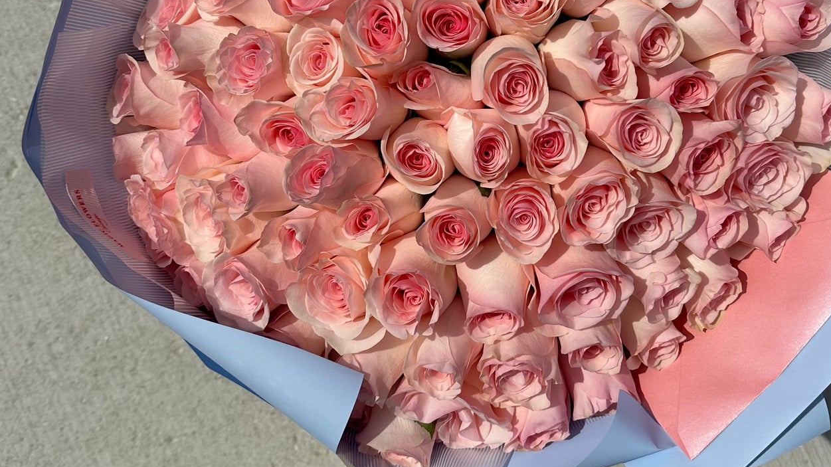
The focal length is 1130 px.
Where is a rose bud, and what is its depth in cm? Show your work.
Location: (351, 111)
Edge pixels: (297, 115), (405, 107)
Size in pixels = sqrt((405 - 297)^2 + (115 - 107)^2) = 108 px
True size ≈ 5.6 cm
Depth = focal length * true size / size in pixels = 1130 * 5.6 / 108 = 58.6 cm
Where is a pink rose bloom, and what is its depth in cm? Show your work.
Location: (635, 131)
Edge pixels: (584, 112), (679, 147)
Size in pixels = sqrt((679 - 584)^2 + (147 - 112)^2) = 101 px
True size ≈ 5.3 cm
Depth = focal length * true size / size in pixels = 1130 * 5.3 / 101 = 59.3 cm
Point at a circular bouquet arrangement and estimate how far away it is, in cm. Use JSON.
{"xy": [478, 54], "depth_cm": 58.9}
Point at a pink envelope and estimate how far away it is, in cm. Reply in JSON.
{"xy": [770, 314], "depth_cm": 68.9}
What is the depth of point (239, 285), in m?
0.628
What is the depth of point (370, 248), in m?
0.613
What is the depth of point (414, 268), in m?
0.596
